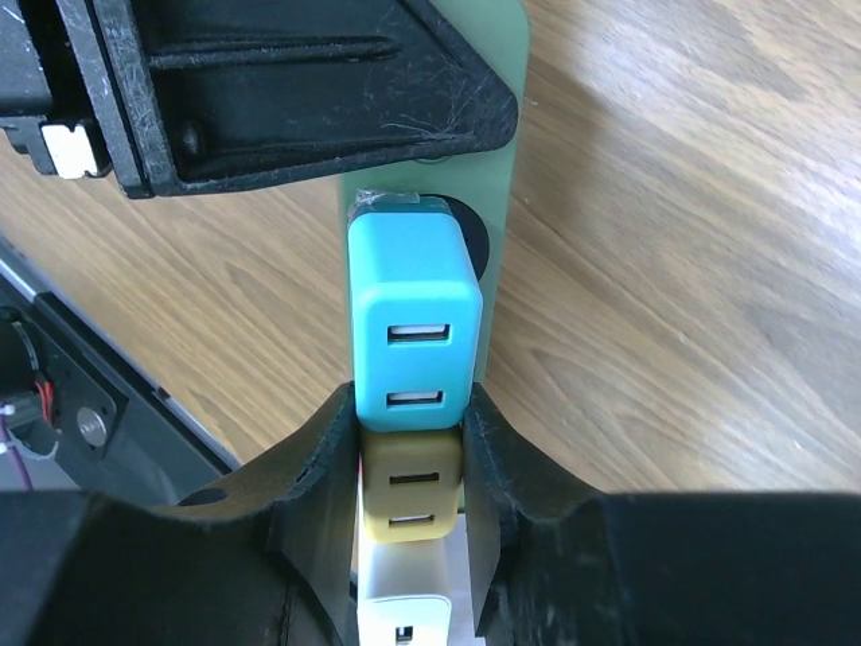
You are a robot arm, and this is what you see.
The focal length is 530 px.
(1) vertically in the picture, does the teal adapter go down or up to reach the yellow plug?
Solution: Down
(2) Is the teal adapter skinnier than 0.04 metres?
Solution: Yes
